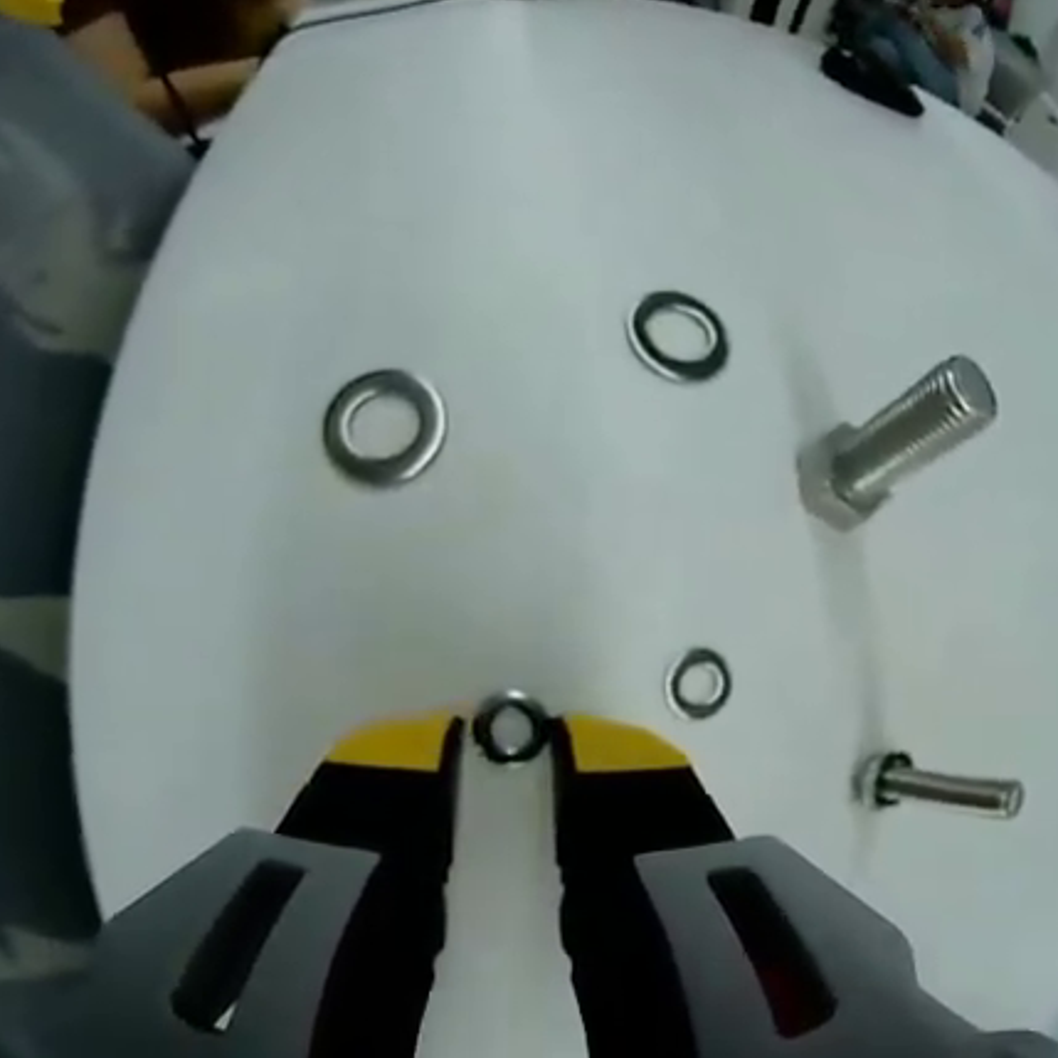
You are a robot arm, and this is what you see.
required jaw opening for the small steel washer @ column 400, row 467: 3.6 centimetres
the large bolt @ column 849, row 472 distance to camera: 12.4 centimetres
the small steel washer @ column 400, row 467 distance from viewpoint: 14.4 centimetres
